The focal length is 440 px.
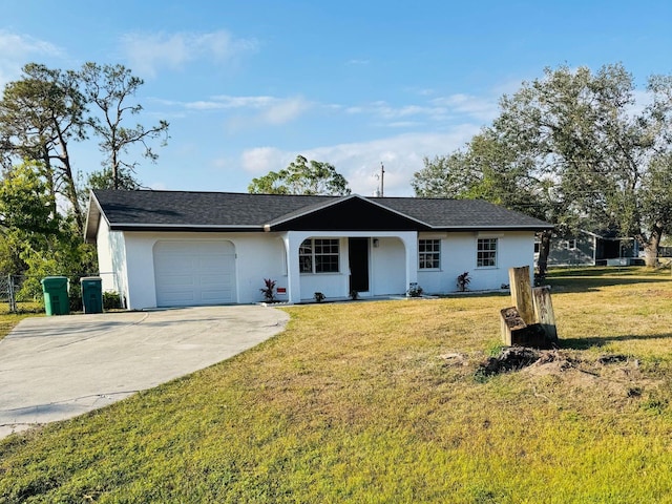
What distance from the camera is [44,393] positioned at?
17.3 feet

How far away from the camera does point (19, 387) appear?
18.1 ft

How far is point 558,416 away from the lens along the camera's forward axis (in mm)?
4098

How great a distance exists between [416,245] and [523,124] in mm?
19794

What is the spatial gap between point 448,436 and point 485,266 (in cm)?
1497

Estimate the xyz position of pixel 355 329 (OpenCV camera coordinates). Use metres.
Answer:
(0.40, 1.60, 9.08)

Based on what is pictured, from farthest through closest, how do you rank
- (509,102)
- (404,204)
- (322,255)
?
(509,102)
(404,204)
(322,255)

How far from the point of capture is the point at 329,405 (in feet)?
14.9

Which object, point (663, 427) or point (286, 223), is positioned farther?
point (286, 223)

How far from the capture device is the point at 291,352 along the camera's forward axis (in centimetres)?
710

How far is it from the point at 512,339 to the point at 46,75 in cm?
3109

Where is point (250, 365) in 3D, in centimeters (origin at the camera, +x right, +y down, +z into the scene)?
(-123, 163, 627)

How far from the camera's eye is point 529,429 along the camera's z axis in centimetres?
385

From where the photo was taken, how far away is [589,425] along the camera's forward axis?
388 cm

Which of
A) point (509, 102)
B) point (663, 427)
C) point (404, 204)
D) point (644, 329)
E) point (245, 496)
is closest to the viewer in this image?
point (245, 496)

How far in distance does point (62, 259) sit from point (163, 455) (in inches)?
564

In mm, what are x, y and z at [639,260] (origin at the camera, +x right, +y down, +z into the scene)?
(26228, 770, 37719)

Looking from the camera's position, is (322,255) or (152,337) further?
(322,255)

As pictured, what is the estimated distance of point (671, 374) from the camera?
5.00 meters

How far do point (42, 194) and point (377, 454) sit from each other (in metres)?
15.8

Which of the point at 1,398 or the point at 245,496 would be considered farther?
the point at 1,398

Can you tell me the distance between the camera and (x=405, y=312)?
11.5m

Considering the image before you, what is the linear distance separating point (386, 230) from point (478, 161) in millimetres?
20880
